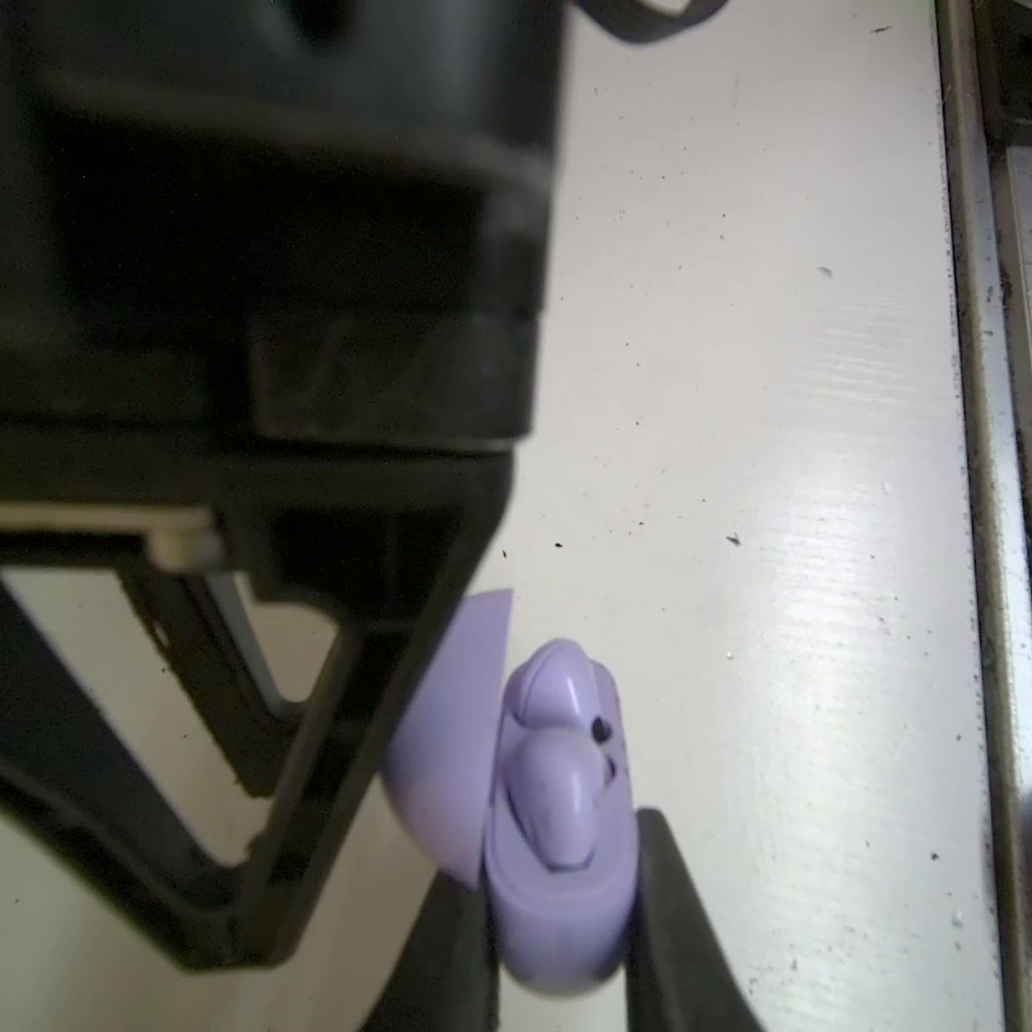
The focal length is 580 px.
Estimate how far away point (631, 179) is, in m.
0.257
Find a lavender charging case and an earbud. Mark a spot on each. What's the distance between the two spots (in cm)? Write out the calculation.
Lavender charging case: at (562, 912), depth ≈ 6.9 cm
Earbud: at (556, 764), depth ≈ 7.5 cm
Gap across the image ≈ 1.4 cm
Depth gap = 7.5 - 6.9 = 0.6 cm
Total distance = sqrt(gap across the image^2 + depth gap^2) = sqrt(1.4^2 + 0.6^2) = 1.5 cm
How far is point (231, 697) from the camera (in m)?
0.098
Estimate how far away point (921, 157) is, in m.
0.253
